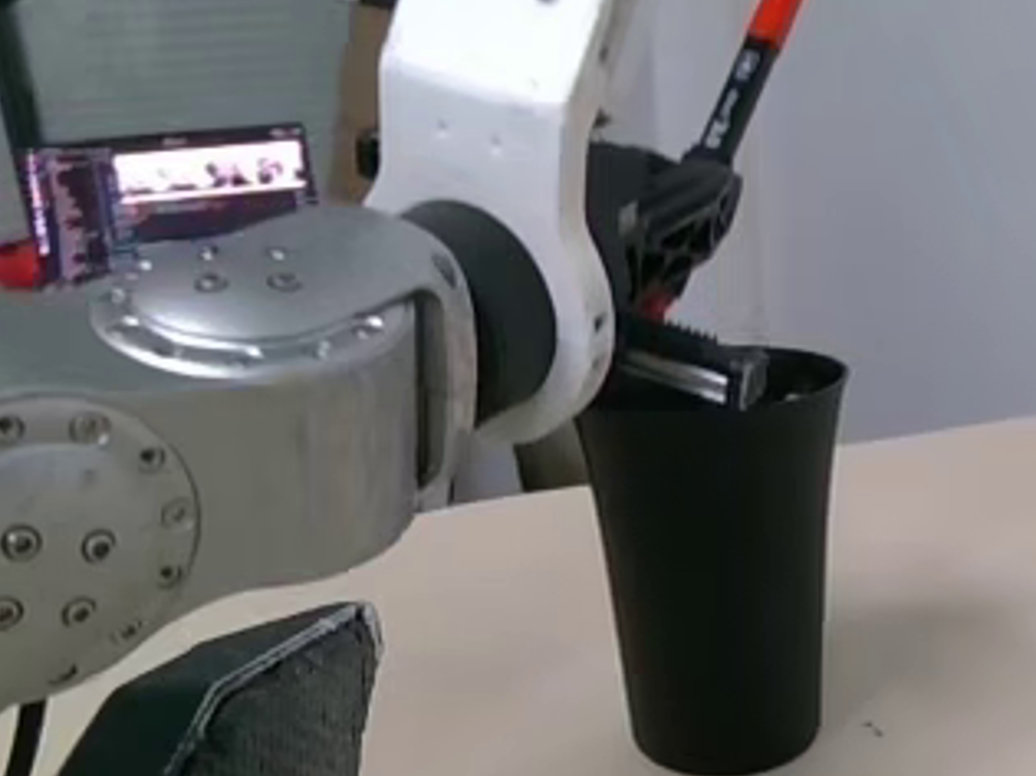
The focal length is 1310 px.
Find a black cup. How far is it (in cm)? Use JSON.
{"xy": [692, 593], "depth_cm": 35.5}
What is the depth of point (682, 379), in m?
0.317
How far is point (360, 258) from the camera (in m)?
0.230
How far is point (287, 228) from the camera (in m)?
0.233
